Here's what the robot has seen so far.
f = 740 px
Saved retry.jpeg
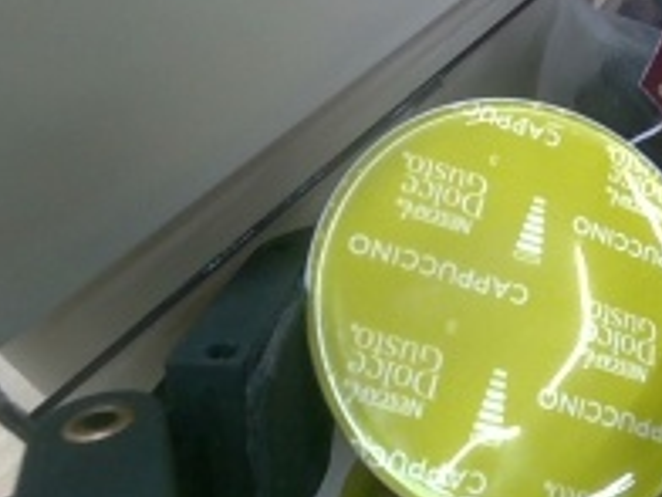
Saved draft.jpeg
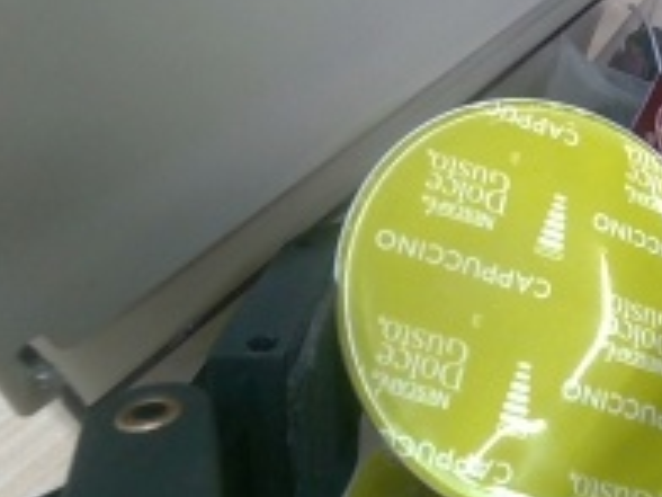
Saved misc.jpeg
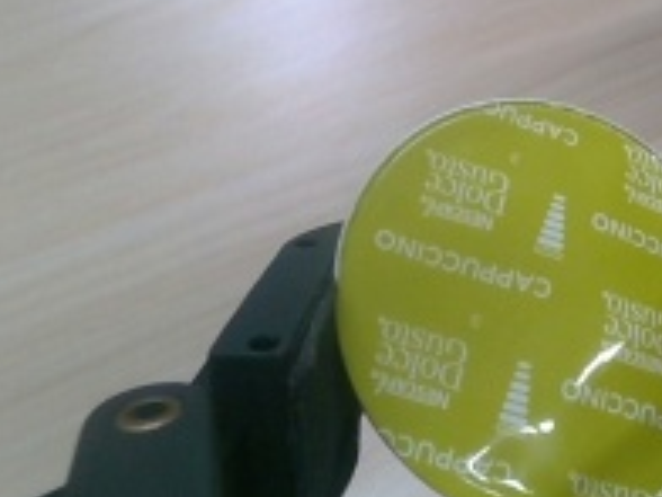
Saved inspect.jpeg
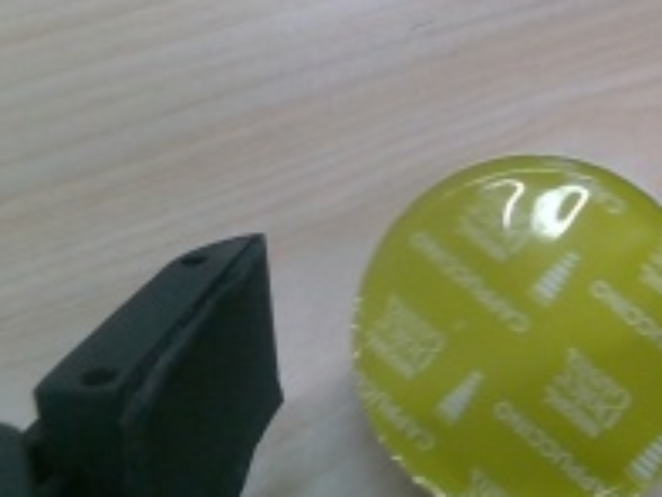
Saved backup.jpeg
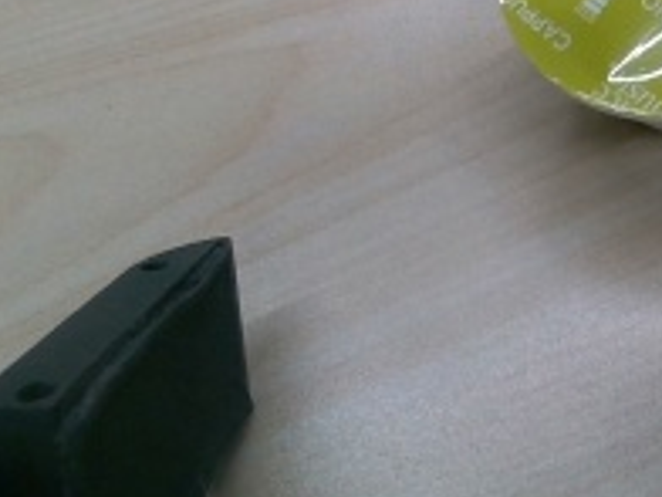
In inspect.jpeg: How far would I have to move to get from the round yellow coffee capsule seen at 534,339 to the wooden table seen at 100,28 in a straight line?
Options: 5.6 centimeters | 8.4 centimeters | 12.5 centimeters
12.5 centimeters
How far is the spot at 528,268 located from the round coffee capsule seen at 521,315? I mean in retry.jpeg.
0.5 centimeters
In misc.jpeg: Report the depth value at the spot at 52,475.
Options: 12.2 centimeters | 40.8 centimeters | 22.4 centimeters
22.4 centimeters
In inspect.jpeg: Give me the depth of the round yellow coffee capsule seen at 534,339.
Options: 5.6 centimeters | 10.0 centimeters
10.0 centimeters
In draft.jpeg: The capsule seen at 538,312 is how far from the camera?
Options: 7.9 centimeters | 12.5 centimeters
7.9 centimeters
